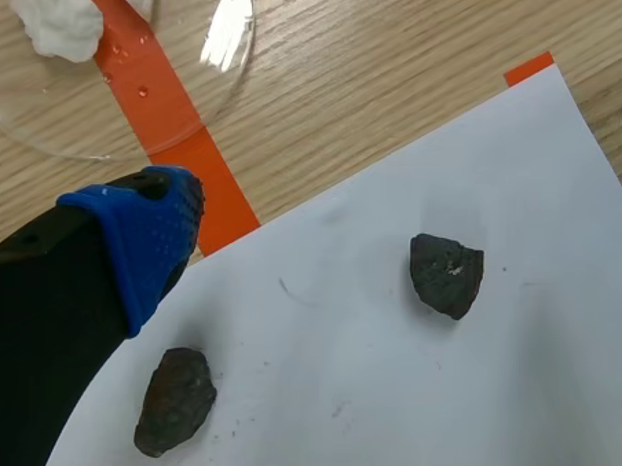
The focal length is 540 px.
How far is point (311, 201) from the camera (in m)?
0.17
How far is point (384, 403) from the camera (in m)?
0.17
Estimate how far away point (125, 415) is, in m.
0.16
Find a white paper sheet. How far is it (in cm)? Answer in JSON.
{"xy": [464, 425], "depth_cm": 17.5}
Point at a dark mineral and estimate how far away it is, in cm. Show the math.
Position in the image: (446, 274)
Opposite edges: (409, 265), (479, 288)
Apparent size = √((479 - 409)² + (288 - 265)²) = 74 px
True size ≈ 2.3 cm
Depth = focal length · true size / apparent size = 540 · 2.3 / 74 = 16.8 cm
